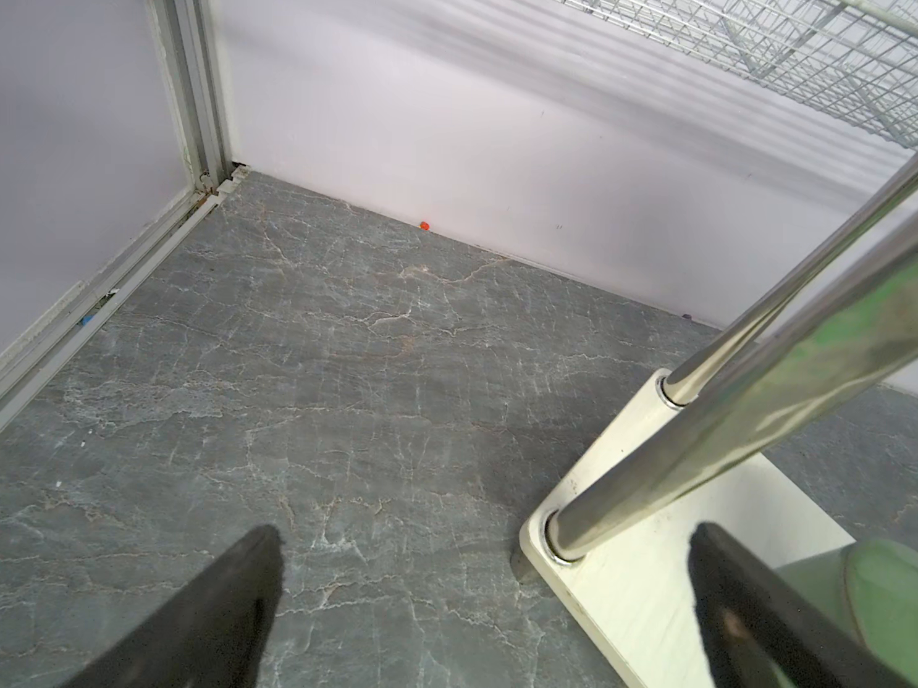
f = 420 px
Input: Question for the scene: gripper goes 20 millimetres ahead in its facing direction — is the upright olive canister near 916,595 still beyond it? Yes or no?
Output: Yes.
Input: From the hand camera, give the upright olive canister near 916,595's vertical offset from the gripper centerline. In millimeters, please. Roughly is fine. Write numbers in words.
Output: Down: ninety-nine millimetres.
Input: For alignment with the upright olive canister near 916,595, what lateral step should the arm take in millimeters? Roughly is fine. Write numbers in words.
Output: Right: one hundred ninety-five millimetres.
